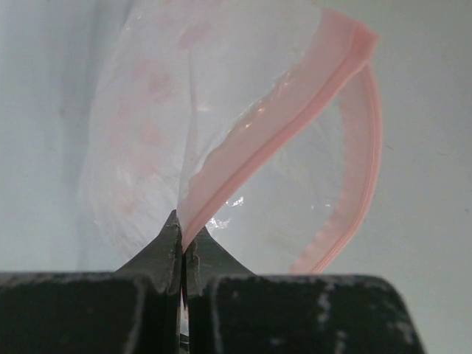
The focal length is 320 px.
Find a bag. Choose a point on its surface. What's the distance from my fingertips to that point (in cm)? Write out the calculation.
Where the fingertips would meet: pixel (186, 218), depth ≈ 14.9 cm
Bag: pixel (236, 127), depth ≈ 32.3 cm
Forward = object depth − fingertip depth = 32.3 − 14.9 = 17.4 cm
Right of the fingertips ≈ 4.9 cm
Down from the fingertips ≈ -7.0 cm
Straight-line distance = √(forward² + right² + down²) = √(17.4² + 4.9² + (-7.0)²) = 19.4 cm
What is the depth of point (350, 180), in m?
0.36
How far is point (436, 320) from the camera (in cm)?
36.1
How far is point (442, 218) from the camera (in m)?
0.35
